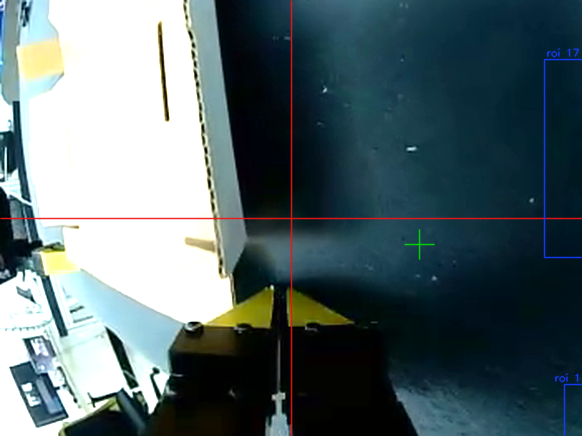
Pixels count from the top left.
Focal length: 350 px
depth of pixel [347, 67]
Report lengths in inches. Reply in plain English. Pixel [347, 67] has a depth from the camera of 2.9 in.
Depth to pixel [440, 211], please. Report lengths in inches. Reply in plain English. In camera coordinates, pixel [440, 211] has a depth of 2.7 in.
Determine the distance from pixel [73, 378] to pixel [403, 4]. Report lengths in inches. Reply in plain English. Pixel [73, 378] and pixel [403, 4] sit about 127.2 in from each other.
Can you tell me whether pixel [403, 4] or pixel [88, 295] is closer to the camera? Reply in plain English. For pixel [403, 4] versus pixel [88, 295], closer to the camera is pixel [403, 4].
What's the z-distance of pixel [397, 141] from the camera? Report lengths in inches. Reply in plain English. In this image, the depth of pixel [397, 141] is roughly 2.8 in.
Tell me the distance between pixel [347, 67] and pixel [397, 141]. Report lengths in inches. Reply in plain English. In the real scene, pixel [347, 67] and pixel [397, 141] are separated by 0.8 in, point to point.
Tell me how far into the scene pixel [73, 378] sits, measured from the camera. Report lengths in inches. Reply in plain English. From the viewpoint of this photo, pixel [73, 378] is 90.6 in away.
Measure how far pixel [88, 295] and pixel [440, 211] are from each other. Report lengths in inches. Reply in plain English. Pixel [440, 211] lies at a distance from pixel [88, 295] of about 14.0 in.
